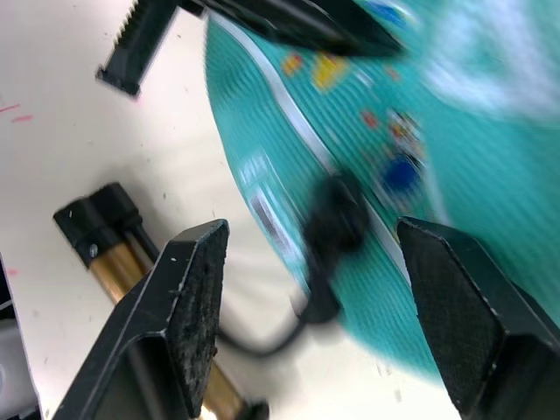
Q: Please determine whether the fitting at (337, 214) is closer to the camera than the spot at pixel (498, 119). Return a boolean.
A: false
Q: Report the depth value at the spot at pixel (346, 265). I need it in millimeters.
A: 124 millimeters
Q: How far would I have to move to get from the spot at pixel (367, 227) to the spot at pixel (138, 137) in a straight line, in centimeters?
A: 18 centimeters
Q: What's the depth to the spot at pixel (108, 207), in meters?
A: 0.22 meters
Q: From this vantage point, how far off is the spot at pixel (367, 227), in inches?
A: 5 inches
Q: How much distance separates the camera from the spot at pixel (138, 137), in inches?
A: 9 inches
